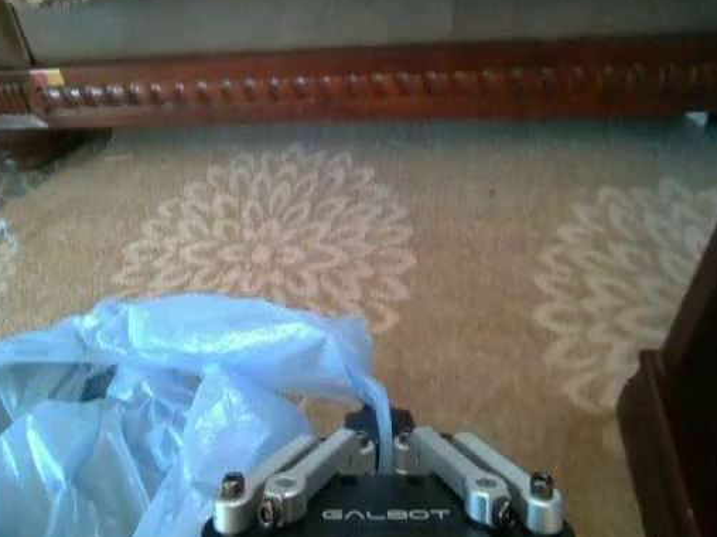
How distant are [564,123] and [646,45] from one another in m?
0.18

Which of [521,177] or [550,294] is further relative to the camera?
[521,177]

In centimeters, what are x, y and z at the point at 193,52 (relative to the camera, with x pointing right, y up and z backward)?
(-25.5, 24.9, -70.2)

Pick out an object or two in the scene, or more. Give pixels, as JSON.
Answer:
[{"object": "bag", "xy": [129, 420]}]

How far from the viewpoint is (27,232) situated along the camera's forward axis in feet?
2.47

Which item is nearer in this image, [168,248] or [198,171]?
[168,248]

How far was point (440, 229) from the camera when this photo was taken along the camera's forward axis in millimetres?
681

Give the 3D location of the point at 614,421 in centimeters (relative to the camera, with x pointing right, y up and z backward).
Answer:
(27.0, -12.1, -48.9)

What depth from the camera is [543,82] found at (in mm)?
659

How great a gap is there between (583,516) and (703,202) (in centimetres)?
44.5

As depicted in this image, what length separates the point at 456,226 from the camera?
2.234 ft

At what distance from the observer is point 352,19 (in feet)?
2.13

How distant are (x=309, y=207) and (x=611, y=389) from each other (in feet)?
1.50

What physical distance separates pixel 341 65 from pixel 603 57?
14.31 inches

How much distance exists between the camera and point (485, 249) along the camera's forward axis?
65.1 cm

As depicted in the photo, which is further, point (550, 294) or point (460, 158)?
point (460, 158)

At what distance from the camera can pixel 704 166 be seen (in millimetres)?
718

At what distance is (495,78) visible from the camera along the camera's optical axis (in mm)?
663
